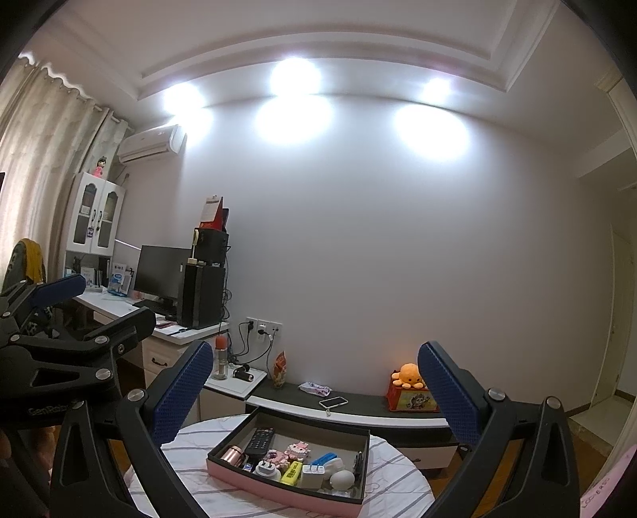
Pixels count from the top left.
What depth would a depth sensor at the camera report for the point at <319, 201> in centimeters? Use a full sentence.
From where the picture was taken, the point at <319, 201> is about 153 centimetres away.

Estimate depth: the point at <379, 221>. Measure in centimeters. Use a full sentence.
The distance from the camera to the point at <379, 221> is 147 centimetres.

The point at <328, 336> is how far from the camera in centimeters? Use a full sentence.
By my estimate, the point at <328, 336> is 148 centimetres from the camera.

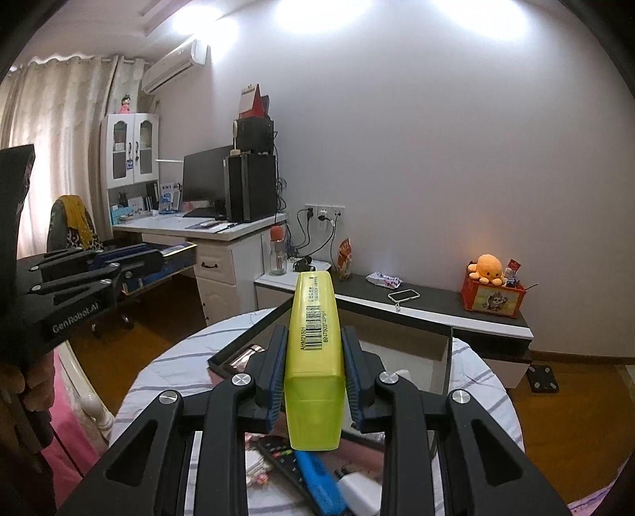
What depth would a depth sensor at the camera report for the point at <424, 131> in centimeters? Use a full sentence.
From where the picture was taken, the point at <424, 131> is about 101 centimetres away.

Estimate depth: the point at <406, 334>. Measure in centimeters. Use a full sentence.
The distance from the camera to the point at <406, 334> is 37 centimetres.

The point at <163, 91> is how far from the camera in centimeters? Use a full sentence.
By my estimate, the point at <163, 91> is 156 centimetres from the camera.

